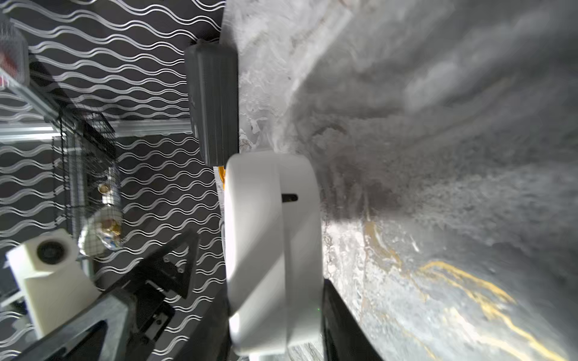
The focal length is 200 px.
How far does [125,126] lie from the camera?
0.685m

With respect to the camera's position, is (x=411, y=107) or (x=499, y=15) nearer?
(x=499, y=15)

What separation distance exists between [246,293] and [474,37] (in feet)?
0.410

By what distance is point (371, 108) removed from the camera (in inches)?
4.78

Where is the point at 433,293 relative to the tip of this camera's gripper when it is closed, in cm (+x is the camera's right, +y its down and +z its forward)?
(7.7, 0.5, 0.8)

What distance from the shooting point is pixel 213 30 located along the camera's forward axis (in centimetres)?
44.2

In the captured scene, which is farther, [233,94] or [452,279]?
[233,94]

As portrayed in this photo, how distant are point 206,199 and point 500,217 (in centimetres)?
77.4

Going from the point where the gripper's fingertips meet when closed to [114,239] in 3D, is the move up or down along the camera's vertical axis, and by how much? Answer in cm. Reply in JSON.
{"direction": "down", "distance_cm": 10.2}

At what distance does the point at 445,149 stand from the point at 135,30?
55.5cm

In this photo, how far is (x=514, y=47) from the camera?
6.9cm

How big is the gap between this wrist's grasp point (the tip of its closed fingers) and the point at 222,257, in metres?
0.709

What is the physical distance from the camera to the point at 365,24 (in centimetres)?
11.8

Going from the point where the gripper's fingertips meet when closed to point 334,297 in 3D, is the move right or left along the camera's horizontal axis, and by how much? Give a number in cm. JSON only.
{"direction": "right", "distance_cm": 2.1}

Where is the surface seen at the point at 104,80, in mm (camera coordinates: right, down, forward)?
(-447, -230, 514)

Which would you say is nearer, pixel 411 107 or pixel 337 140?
pixel 411 107

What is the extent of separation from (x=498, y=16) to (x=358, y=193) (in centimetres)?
9.6

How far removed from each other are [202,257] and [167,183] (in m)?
0.273

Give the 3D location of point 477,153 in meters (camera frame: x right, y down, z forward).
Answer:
(0.079, -0.009, 0.081)

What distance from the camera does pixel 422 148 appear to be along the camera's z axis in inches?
3.90

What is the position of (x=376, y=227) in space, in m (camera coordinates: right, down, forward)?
(0.062, 0.030, 0.129)

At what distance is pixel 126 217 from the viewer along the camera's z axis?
25.63 inches

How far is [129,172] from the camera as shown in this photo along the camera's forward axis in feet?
2.239

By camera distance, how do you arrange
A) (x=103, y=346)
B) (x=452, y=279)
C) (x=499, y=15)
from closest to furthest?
(x=499, y=15), (x=452, y=279), (x=103, y=346)

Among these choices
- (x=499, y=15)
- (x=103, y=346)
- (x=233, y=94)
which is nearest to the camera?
(x=499, y=15)

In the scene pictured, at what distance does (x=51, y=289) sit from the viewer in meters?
0.159

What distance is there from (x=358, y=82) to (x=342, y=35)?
1.32 inches
